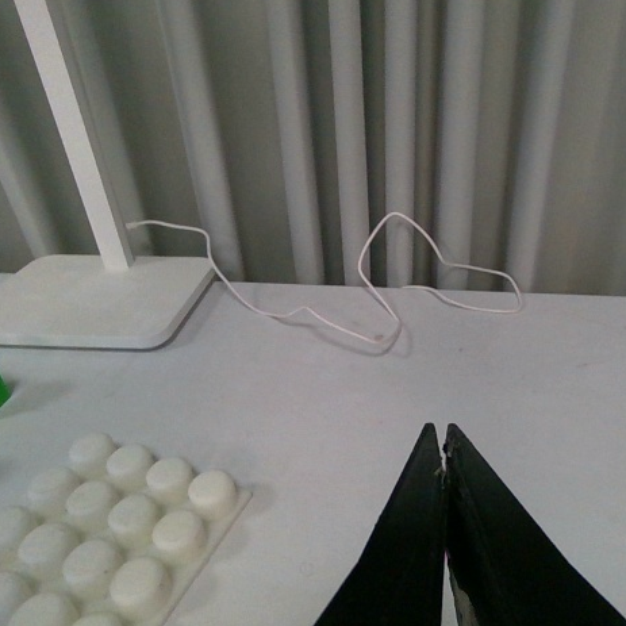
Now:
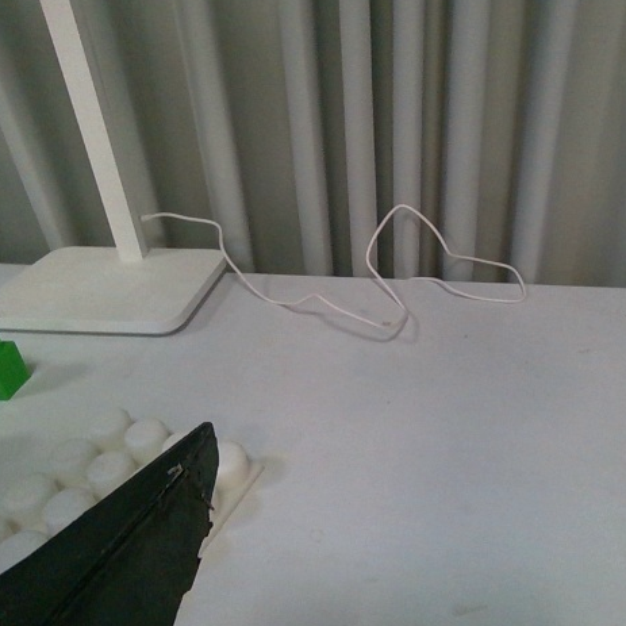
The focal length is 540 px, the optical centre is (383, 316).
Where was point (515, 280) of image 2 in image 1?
[511, 289]
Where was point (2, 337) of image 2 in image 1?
out of view
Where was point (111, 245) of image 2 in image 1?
[95, 253]
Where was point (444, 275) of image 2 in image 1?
[438, 283]
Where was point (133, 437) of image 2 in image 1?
[115, 465]
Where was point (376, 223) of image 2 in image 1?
[368, 229]
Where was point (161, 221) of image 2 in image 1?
[147, 227]
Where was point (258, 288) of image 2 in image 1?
[247, 298]
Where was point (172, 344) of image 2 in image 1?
[158, 359]
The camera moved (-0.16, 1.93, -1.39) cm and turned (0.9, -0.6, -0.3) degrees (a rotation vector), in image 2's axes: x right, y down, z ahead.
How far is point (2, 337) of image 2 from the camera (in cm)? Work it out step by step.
Match in image 1: out of view, so can't triangulate
Depth ≈ 50.8 cm
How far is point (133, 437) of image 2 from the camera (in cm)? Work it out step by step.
Match in image 1: (115, 465)
Lens distortion: small
With the camera's turn undone = (115, 465) rotated by (-0.9, 0.6, 0.3) degrees = (120, 472)
Disparity in y = 472 - 437 = 35 px
Pixels from centre = 472 - 316 = 156 px
Depth = (focal length × move down - pixels from centre × move ahead) / disparity = (540 × 1.93 - 156 × (-1.39)) / 35 = (1042.2 - (-216.84)) / 35 = 1259.04 / 35 = 36.0 cm
